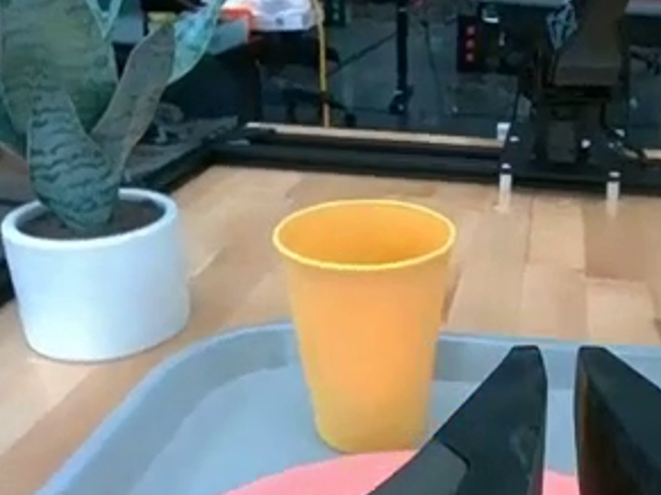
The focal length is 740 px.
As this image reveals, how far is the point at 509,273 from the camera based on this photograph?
55.0 cm

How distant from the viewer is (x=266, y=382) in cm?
42.5

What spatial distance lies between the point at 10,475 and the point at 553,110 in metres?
0.551

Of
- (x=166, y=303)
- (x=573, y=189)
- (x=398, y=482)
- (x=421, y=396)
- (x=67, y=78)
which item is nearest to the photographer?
(x=398, y=482)

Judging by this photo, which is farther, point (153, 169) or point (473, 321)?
point (153, 169)

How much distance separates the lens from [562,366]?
0.406 m

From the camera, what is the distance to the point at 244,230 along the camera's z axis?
64.5 cm

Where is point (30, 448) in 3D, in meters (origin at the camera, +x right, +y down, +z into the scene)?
(-0.141, 0.097, 0.391)

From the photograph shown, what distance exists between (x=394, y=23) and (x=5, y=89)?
3311 mm

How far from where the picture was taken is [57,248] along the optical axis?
0.439 m

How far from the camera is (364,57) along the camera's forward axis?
3.622m

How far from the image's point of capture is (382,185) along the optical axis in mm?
753

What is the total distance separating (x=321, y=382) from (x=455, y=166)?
44.9 cm

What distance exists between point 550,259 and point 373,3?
3.189 metres

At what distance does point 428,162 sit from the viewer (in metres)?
0.774

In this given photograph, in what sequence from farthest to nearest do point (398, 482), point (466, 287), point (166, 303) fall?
point (466, 287)
point (166, 303)
point (398, 482)

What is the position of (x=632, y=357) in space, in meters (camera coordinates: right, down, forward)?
(0.171, 0.063, 0.394)

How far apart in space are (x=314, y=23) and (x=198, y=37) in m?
2.135

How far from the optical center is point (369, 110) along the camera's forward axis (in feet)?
12.021

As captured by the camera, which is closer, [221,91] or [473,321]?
[473,321]

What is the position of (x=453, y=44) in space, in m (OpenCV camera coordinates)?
(0.593, -0.984, 3.521)

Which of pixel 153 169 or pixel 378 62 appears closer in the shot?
pixel 153 169

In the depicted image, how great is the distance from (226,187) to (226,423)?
0.388m
